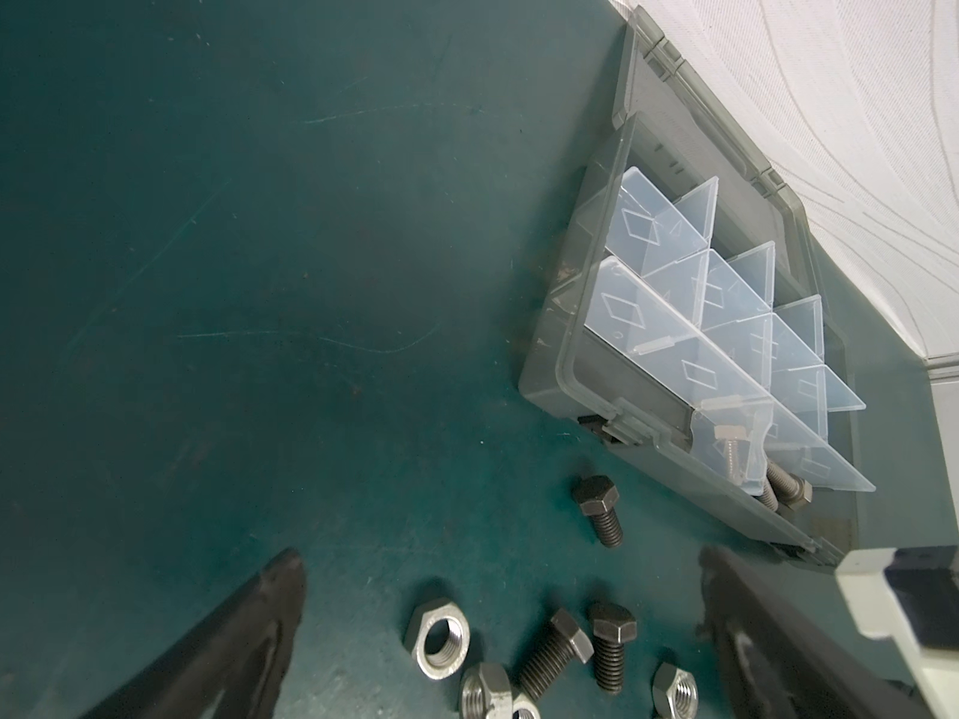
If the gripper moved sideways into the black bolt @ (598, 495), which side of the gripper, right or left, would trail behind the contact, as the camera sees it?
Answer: left
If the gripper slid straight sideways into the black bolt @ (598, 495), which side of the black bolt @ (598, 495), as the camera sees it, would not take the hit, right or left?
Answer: right
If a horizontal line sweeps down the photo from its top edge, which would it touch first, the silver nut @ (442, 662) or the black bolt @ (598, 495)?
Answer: the black bolt
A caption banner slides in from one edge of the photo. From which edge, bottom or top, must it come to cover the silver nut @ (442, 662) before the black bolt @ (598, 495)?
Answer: bottom
